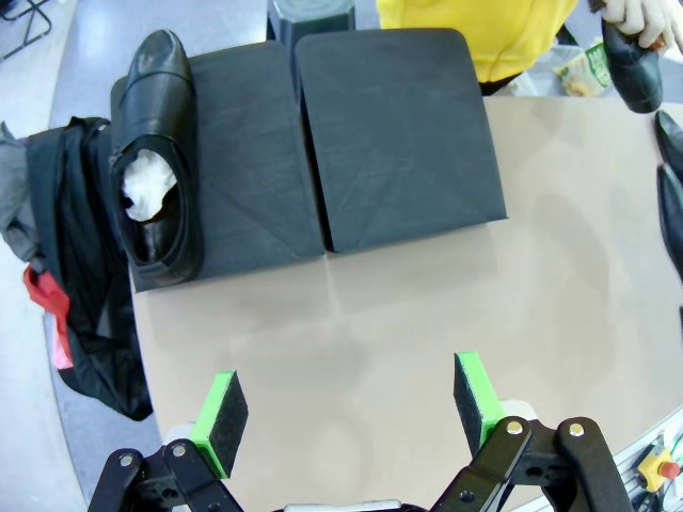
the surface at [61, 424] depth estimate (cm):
118.5
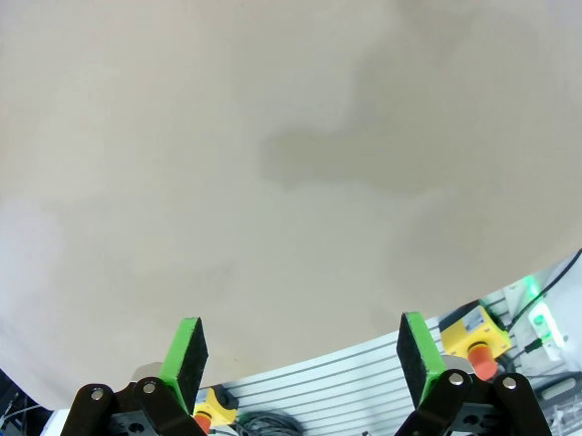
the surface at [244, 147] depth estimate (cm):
25.9
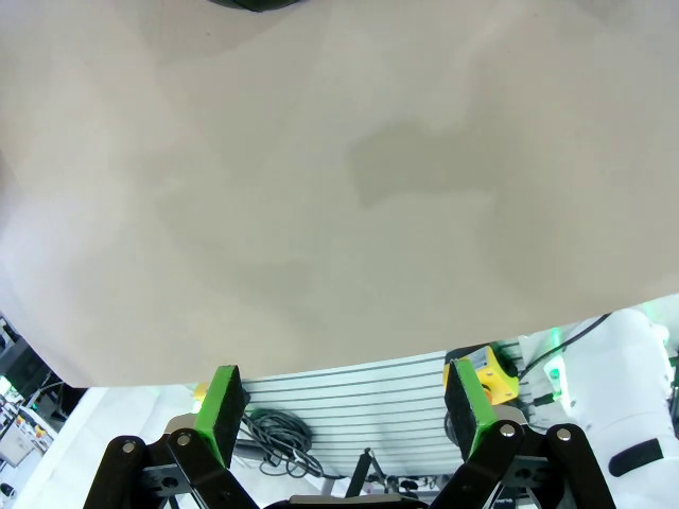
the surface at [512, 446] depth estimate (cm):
8.6
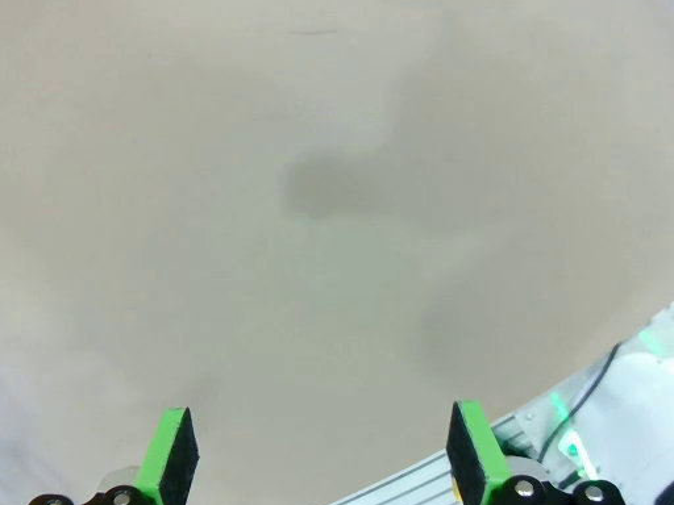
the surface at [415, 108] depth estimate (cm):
28.5
